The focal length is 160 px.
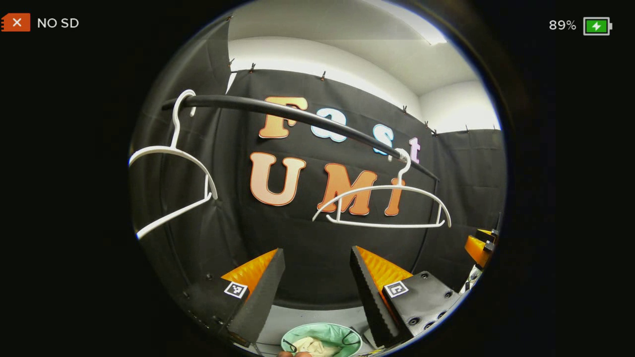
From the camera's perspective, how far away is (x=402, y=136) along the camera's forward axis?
3.776 ft

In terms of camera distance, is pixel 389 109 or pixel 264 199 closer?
pixel 264 199

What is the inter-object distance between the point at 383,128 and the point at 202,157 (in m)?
1.244

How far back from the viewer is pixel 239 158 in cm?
88.9

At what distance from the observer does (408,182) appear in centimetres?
106.0

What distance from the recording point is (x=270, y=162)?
856 millimetres

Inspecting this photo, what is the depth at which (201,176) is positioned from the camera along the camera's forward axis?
800 millimetres

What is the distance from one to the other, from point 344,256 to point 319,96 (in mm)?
1197

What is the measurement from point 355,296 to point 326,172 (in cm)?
120.1

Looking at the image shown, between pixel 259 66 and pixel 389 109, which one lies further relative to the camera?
pixel 389 109

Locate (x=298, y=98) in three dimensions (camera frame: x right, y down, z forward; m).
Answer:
(-0.114, -0.582, 0.864)

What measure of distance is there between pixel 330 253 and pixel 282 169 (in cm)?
67.0

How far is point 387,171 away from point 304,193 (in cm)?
56.6

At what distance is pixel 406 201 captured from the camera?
102.1 cm

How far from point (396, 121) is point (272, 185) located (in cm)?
114.4

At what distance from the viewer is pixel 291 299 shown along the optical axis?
3.171 feet

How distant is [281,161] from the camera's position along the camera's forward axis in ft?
2.849

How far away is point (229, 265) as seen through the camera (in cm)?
90.2

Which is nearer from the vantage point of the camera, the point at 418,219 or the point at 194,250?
the point at 194,250

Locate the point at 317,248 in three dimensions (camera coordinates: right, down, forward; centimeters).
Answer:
(0.4, 48.8, 92.3)

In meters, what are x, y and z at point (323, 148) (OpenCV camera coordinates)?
(0.040, -0.212, 0.879)
